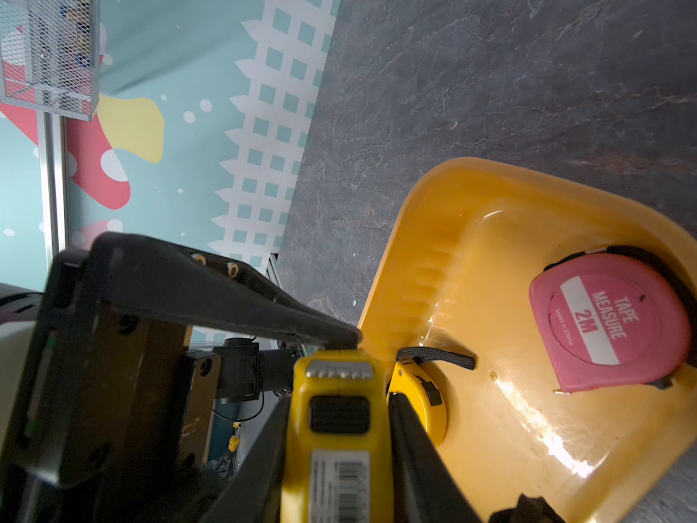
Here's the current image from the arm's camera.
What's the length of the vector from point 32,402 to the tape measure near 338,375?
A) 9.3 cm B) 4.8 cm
A) 9.3 cm
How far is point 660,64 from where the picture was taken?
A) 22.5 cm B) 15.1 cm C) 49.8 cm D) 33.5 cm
B) 15.1 cm
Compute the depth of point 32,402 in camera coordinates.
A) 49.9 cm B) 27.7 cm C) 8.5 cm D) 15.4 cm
C) 8.5 cm
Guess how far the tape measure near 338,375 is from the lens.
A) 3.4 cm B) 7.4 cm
B) 7.4 cm
